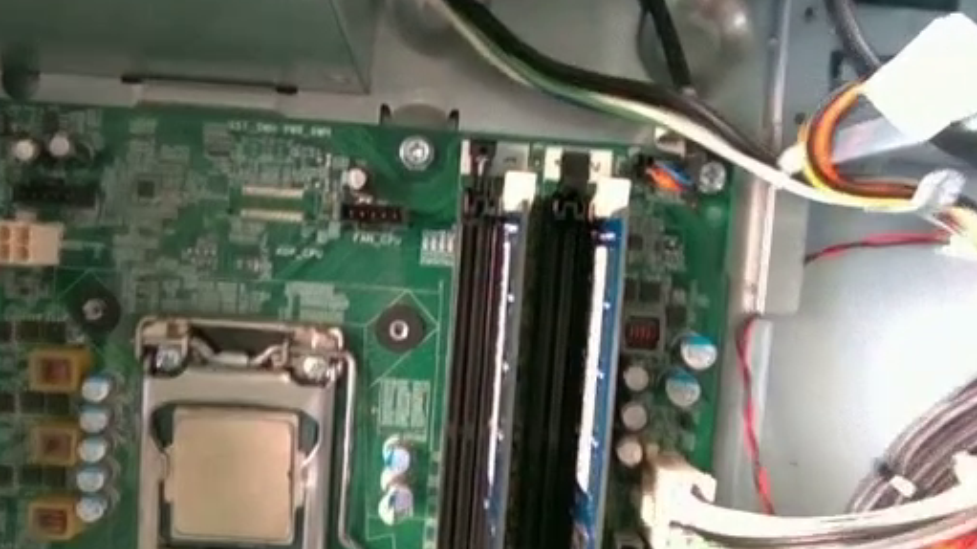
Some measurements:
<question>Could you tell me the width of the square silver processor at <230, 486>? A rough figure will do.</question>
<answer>approx. 3cm</answer>
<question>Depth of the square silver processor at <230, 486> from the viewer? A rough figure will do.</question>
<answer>approx. 18cm</answer>
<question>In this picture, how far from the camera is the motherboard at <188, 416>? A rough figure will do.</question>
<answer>approx. 18cm</answer>
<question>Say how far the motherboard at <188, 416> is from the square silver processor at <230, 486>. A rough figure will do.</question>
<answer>approx. 2cm</answer>
